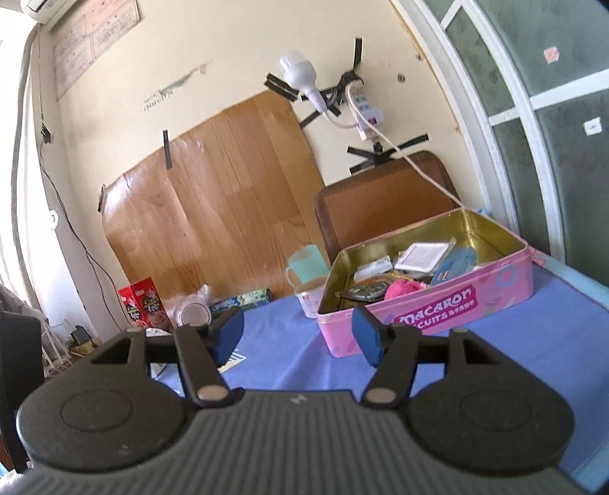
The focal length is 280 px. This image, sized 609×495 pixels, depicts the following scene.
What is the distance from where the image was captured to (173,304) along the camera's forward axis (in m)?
0.825

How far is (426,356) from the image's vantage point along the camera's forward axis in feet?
0.250

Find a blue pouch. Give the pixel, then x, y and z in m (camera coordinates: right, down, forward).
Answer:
[455,265], at (0.232, 0.031, 0.368)

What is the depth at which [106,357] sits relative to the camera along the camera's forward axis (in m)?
0.067

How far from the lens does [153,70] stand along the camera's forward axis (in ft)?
2.266

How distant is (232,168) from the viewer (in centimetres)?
71.4

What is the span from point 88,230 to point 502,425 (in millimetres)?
1153

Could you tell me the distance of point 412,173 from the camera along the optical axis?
24.60 inches

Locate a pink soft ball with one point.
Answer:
[402, 289]

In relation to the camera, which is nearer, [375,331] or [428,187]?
[375,331]

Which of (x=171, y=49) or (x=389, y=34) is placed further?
(x=171, y=49)

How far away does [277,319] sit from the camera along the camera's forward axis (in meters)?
0.566

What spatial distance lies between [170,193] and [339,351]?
2.155 feet

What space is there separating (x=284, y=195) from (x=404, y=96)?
0.405 m

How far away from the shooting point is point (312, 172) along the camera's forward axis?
687mm

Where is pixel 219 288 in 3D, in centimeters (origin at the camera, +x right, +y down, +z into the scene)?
(-22.5, 13.1, 80.1)

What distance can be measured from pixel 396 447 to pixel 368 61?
2.547ft

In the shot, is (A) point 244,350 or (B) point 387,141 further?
(B) point 387,141

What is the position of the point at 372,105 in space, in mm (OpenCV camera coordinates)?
(188, -344, 631)
